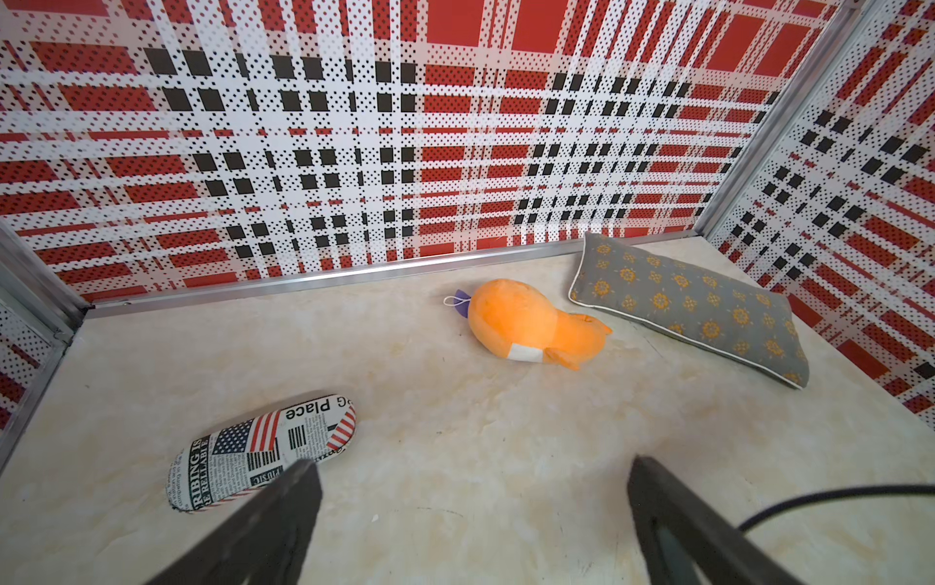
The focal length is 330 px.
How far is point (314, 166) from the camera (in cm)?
45.2
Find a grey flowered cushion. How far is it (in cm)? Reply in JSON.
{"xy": [702, 307], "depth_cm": 52.2}
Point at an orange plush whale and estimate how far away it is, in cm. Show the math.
Location: (521, 327)
Edge pixels: (470, 299), (590, 359)
Apparent span = sqrt((590 - 470)^2 + (359 - 299)^2) = 134 px
Actual span ≈ 18.2 cm
Depth = focal length * actual span / apparent span = 330 * 18.2 / 134 = 44.8 cm
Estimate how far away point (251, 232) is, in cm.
48.4
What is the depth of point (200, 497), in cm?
29.4
